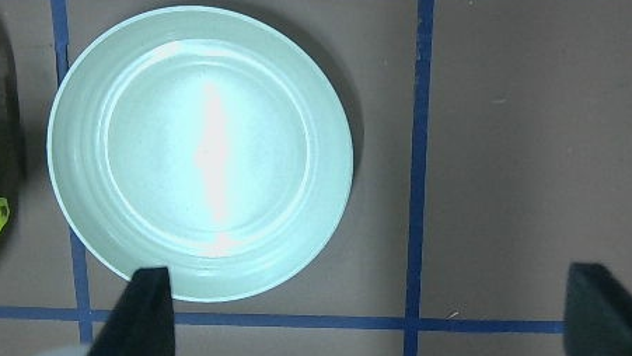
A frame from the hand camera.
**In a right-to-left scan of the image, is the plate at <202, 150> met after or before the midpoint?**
after

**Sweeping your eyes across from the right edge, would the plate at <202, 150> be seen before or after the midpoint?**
after

